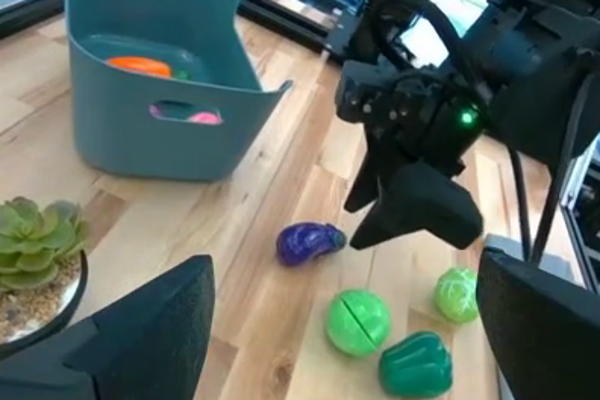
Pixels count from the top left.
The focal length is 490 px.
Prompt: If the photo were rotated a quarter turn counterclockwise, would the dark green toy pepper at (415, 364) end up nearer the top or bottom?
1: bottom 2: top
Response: 2

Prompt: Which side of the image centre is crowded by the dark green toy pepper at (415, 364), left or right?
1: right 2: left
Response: 1

